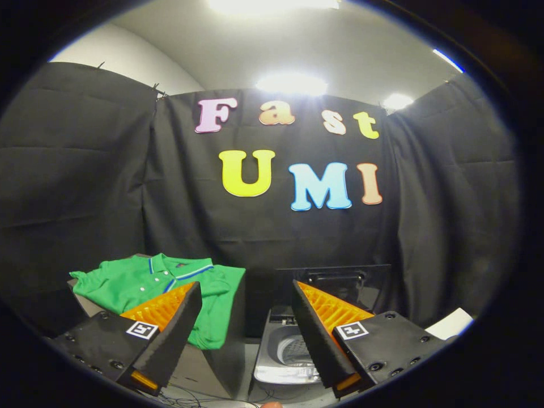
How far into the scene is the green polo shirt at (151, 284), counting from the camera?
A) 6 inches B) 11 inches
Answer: B
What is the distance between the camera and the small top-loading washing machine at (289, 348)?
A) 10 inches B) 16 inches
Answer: B
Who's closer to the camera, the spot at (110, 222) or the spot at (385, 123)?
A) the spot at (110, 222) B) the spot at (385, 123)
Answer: A
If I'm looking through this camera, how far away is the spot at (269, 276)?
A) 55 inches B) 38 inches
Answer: B
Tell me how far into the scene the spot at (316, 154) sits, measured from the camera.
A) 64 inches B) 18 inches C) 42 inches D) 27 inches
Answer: C
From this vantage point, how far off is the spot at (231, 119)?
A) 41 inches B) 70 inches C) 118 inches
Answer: A
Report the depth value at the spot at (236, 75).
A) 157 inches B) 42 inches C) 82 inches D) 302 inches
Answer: C
